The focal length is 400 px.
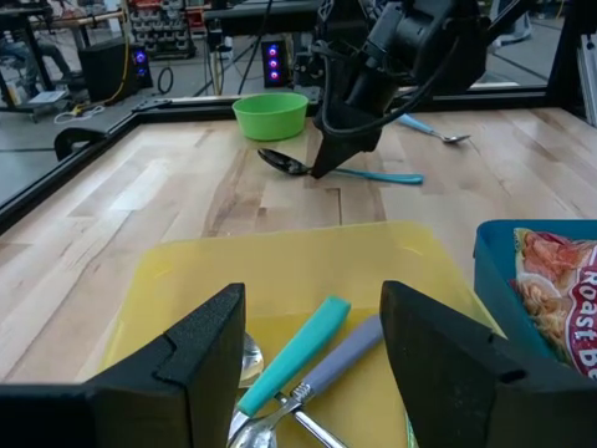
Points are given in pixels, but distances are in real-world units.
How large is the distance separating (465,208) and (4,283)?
445 millimetres

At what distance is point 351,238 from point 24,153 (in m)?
3.809

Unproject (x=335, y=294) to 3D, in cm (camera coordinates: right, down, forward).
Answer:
(2.5, 5.0, 28.6)

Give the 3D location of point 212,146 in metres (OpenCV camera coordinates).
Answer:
(-0.134, -0.120, 0.619)

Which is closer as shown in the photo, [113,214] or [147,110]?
[113,214]

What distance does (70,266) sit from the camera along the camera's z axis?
36.3cm

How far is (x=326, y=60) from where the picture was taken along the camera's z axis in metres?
0.415

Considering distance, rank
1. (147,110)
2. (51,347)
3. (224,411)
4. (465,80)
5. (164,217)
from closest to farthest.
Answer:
(224,411)
(51,347)
(465,80)
(164,217)
(147,110)

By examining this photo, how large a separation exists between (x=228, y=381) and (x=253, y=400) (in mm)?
144

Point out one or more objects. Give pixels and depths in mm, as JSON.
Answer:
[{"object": "yellow tray", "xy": [286, 268], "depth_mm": 270}, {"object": "blue-handled metal spoon", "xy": [373, 176], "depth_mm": 487}]

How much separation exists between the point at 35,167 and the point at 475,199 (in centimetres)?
340.3

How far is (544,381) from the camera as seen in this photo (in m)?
0.059

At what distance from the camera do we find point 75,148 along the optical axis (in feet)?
2.000

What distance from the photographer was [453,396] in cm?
7.1

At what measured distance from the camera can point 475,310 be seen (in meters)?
0.211

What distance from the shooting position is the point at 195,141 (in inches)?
25.46

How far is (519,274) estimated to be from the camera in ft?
0.761

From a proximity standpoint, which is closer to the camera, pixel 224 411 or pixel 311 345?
pixel 224 411
